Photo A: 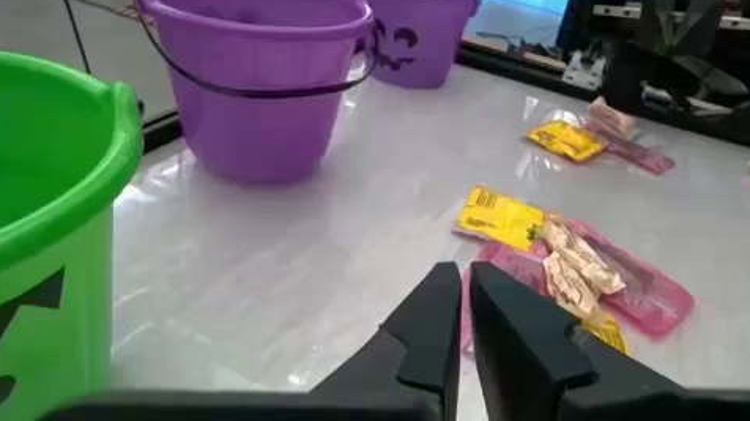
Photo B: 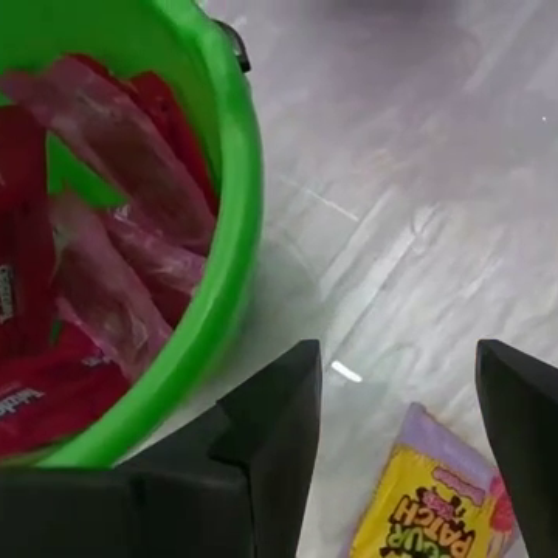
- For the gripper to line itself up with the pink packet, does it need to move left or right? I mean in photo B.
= left
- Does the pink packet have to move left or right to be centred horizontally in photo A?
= left
